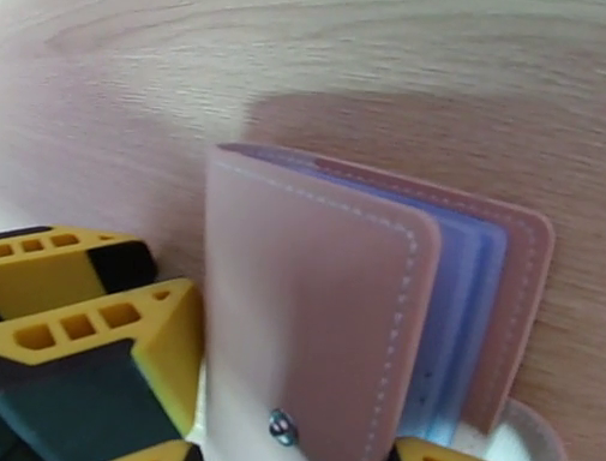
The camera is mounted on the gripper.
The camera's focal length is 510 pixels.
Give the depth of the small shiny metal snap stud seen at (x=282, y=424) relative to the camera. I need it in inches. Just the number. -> 4
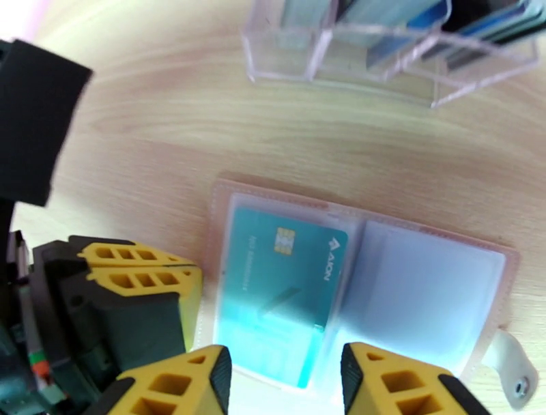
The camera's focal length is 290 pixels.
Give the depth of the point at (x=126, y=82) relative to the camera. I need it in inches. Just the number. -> 6
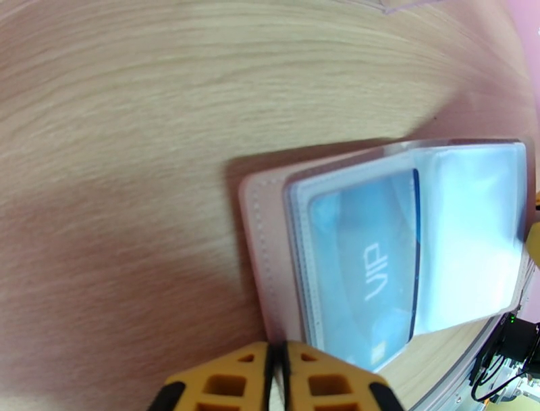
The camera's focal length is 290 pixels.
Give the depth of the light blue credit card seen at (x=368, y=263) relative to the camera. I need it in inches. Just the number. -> 4
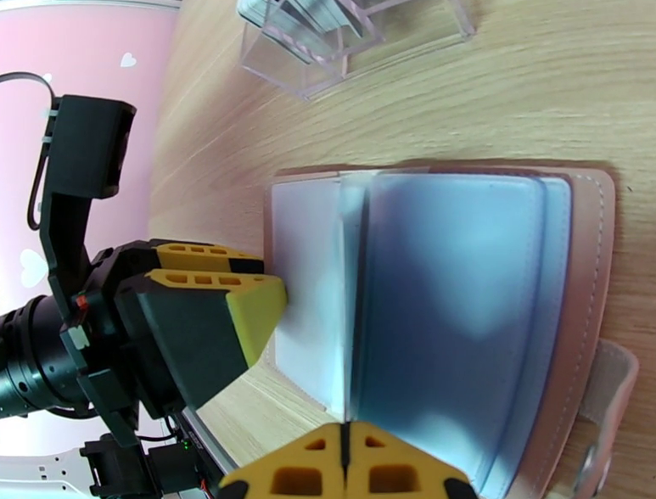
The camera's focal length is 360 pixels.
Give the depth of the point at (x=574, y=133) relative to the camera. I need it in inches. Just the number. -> 3
